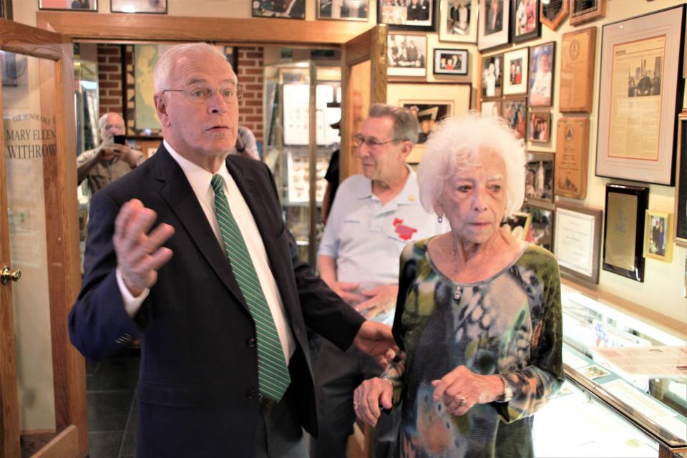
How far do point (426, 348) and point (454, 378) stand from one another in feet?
0.59

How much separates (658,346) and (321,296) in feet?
3.90

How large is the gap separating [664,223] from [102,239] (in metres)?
2.15

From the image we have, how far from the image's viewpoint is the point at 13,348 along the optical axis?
9.66 ft

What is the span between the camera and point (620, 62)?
9.71 feet

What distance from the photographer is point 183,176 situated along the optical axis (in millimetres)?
1781

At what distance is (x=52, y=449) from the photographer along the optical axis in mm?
3404

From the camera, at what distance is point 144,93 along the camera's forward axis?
7.69 m

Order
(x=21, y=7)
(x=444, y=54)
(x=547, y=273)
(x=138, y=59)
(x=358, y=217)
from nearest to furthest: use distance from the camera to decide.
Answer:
(x=547, y=273) < (x=358, y=217) < (x=21, y=7) < (x=444, y=54) < (x=138, y=59)

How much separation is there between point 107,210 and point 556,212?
2.59 metres

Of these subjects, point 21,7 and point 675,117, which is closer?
point 675,117

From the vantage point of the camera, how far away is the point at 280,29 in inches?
156

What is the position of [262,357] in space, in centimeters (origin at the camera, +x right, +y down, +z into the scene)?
(-22, 35, 180)

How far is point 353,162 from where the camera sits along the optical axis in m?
4.01

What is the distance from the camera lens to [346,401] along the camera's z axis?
9.72 feet

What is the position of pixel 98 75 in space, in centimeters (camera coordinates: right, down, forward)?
(-278, -174, 757)

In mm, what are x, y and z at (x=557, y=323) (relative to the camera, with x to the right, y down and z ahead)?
(533, 234, 1659)

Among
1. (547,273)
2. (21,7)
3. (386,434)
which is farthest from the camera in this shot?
(21,7)

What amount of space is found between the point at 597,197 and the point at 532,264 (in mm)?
1764

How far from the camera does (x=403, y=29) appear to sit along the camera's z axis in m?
4.39

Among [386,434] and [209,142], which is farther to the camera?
[386,434]

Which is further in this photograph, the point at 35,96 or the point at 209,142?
the point at 35,96

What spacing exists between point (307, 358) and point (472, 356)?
0.52m
